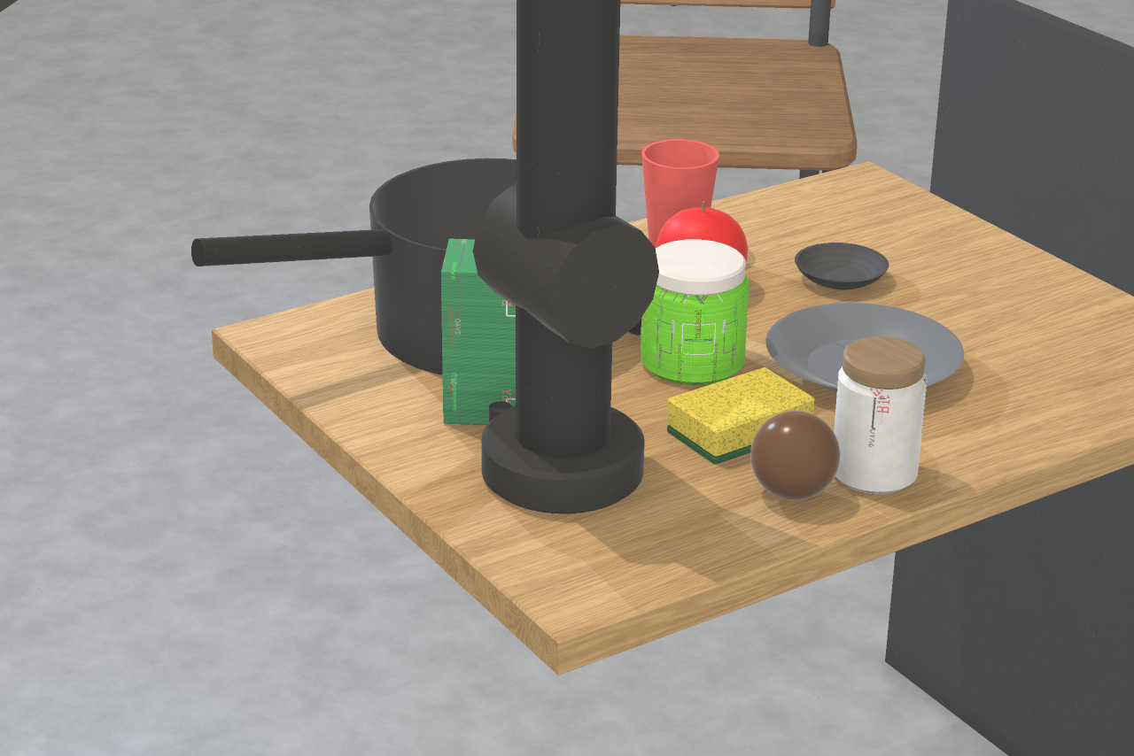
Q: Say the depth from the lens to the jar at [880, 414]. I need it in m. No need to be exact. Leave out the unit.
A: 1.6
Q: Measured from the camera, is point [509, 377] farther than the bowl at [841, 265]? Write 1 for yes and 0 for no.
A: 0
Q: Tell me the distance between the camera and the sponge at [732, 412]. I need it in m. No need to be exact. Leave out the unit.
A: 1.7
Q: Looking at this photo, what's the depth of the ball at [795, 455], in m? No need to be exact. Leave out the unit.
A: 1.6
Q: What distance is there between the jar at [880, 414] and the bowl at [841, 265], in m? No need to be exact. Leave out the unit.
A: 0.4
